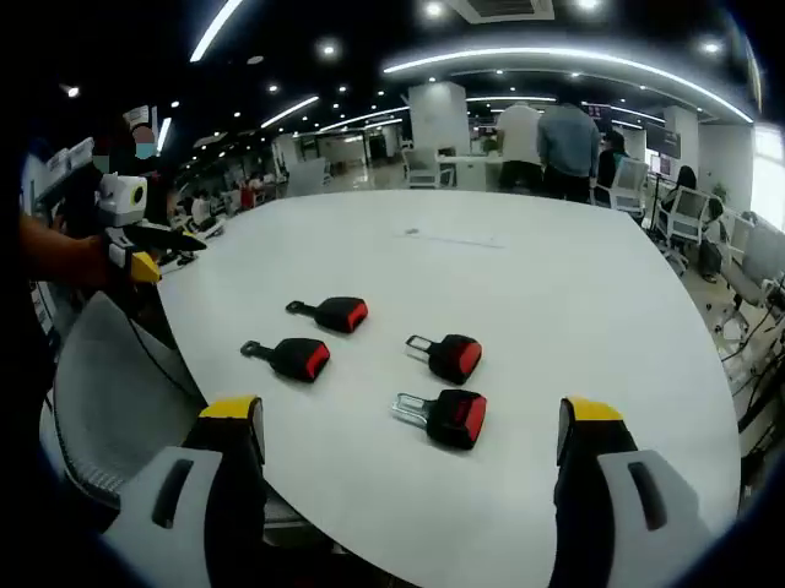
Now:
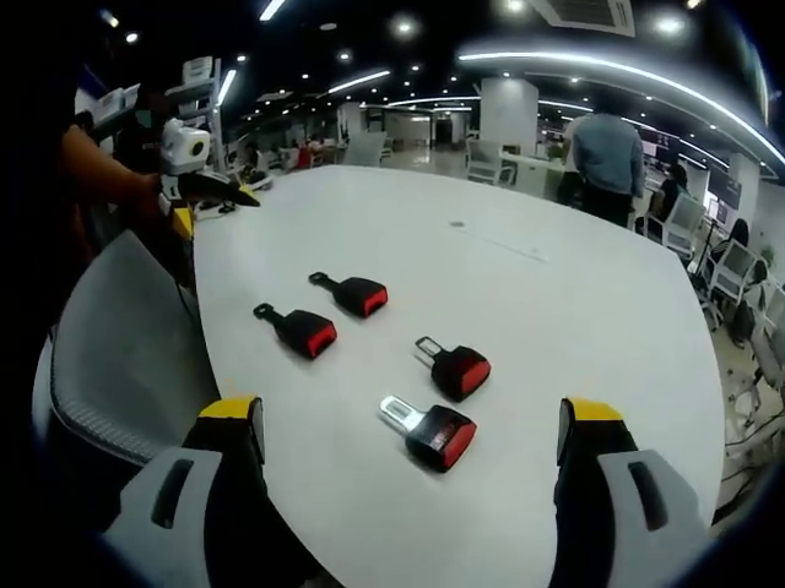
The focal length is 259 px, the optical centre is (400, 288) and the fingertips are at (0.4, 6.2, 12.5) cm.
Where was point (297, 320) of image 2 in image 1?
[288, 348]
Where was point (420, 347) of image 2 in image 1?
[411, 345]
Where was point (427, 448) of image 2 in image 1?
[448, 429]
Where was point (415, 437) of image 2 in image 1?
[433, 423]
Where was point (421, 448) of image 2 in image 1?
[442, 431]
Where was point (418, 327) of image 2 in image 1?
[404, 329]
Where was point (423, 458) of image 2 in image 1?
[446, 441]
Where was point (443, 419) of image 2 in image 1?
[454, 400]
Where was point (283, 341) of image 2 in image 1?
[279, 372]
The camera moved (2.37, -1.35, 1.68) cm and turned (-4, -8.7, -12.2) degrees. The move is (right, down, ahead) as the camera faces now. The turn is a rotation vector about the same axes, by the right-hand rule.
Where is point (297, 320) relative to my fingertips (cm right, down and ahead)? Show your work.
Same point in image 1: (288, 348)
Lens distortion: too large to triangulate
Depth by eye ≈ 30.5 cm
Right of the camera ≈ -13.0 cm
Down from the camera ≈ 4.1 cm
Offset = (right, down, depth) - fingertips = (-13.0, 4.1, 30.5) - (0.4, 6.2, 12.5) = (-13.4, -2.1, 18.0) cm
Between the fingers? no
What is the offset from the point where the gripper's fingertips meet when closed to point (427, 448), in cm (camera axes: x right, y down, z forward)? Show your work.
Same point in image 1: (448, 429)
Lens distortion: significant, but it mostly cancels in the depth
Corrected for the turn = (448, 429) rotated by (4, 8.7, 12.2) degrees = (458, 421)
Shift in x = 458 - 427 = 31 px
Pixels from centre = 458 - 400 = 58 px
Depth = (focal length * move right - pixels from centre * move ahead) / shift = (259 * 2.37 - 58 * 1.68) / 31 = (613.83 - 97.44) / 31 = 516.39 / 31 = 16.7 cm
Right of the camera ≈ 2.0 cm
Down from the camera ≈ 12.1 cm
Offset = (right, down, depth) - fingertips = (2.0, 12.1, 16.7) - (0.4, 6.2, 12.5) = (1.6, 5.9, 4.2) cm
Between the fingers? no
